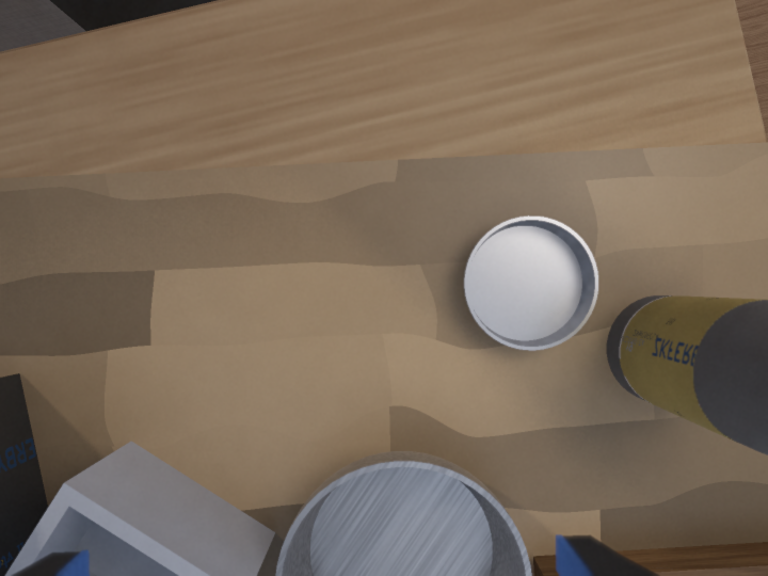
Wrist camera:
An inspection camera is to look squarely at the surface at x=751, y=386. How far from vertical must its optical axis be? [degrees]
67
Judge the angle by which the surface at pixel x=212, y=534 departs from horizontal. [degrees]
90
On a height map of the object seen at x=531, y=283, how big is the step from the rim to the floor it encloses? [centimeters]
1.2
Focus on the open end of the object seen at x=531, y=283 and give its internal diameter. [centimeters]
5.3
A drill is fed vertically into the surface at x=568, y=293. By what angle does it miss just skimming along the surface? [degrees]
90
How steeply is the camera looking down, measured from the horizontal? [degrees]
90
